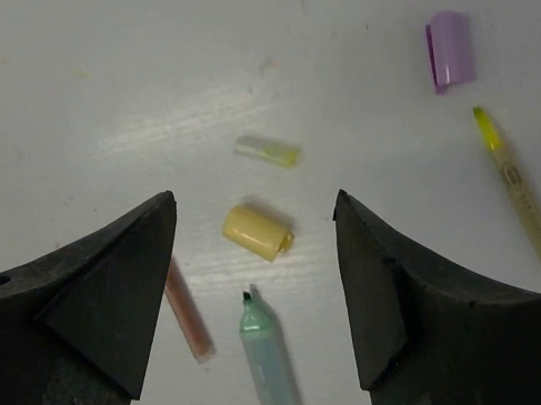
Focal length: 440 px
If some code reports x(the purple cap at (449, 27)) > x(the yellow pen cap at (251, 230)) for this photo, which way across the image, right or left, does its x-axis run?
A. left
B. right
B. right
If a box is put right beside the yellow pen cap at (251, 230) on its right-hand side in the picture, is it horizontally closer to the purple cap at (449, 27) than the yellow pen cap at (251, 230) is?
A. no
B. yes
B. yes
